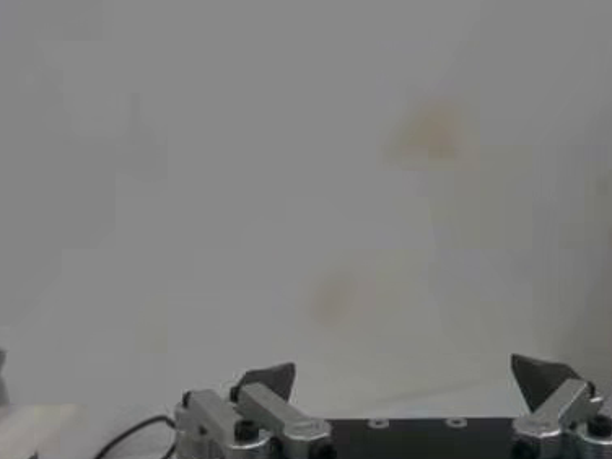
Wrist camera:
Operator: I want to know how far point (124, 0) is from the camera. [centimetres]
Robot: It's about 61.6 cm away.
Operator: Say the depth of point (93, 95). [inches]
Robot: That's 24.8 in.
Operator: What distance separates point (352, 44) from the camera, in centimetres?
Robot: About 61.1 cm from the camera.
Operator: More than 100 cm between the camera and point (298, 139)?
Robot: no
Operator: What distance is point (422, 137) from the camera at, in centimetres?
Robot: 62.1 cm or so.
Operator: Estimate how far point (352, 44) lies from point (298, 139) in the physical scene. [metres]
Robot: I'd say 0.122 m.
